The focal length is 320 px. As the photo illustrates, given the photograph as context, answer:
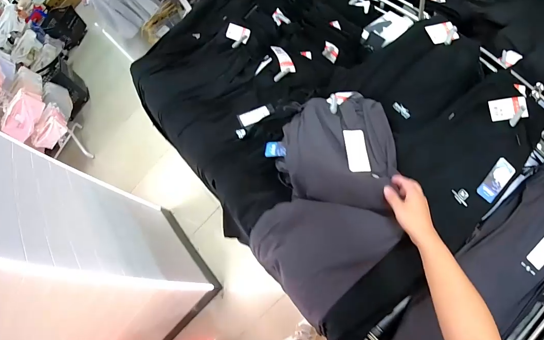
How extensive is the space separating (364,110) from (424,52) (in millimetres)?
210

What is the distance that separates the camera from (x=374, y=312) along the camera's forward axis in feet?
1.808

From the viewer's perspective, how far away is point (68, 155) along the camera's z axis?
7.313ft

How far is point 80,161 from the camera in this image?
2.157m

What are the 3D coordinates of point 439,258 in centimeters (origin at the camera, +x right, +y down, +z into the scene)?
(26.2, 13.6, 43.3)

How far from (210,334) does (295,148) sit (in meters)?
1.177

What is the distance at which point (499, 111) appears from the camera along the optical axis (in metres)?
0.567

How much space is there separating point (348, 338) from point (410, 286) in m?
0.194

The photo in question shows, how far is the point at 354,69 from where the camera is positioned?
773 millimetres

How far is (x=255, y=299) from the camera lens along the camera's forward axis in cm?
140.1

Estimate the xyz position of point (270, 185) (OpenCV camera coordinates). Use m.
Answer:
(-0.003, 0.037, 0.754)

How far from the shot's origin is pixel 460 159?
62.6cm

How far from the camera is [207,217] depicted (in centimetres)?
178.0

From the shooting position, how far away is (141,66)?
1.040 meters

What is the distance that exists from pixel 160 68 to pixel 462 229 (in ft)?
3.385

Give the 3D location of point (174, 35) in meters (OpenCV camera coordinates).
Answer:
(-0.381, -0.506, 1.072)

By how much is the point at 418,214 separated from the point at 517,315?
40.2 centimetres

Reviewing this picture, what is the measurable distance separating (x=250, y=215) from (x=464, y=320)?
482 mm
